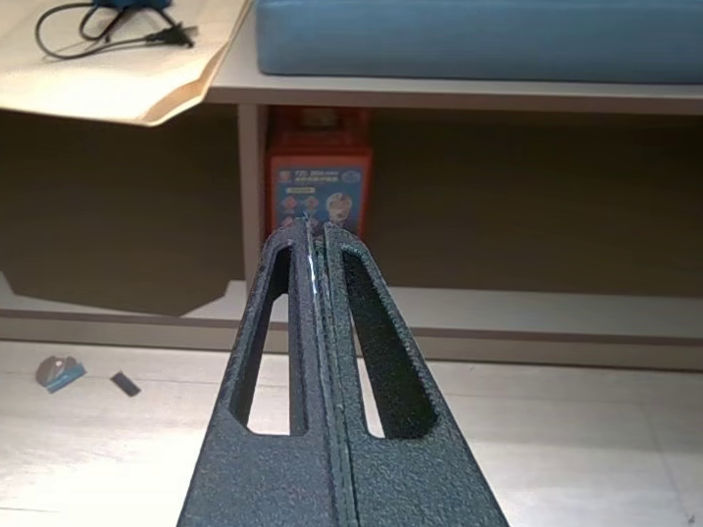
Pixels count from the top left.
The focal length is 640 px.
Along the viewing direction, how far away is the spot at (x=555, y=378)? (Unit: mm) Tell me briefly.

It's 941 millimetres away.

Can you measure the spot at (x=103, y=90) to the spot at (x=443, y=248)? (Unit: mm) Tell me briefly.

roughly 570 millimetres

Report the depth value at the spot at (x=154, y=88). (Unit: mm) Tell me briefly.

I'd say 590 millimetres.

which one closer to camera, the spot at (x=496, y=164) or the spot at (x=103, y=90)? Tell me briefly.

The spot at (x=103, y=90), by the look of it.

